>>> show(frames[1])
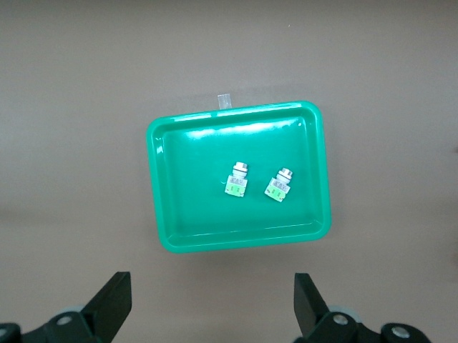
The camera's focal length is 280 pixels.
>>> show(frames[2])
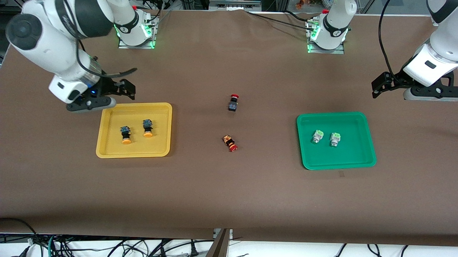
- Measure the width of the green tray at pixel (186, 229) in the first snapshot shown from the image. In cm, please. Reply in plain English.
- Something like 33.1 cm.
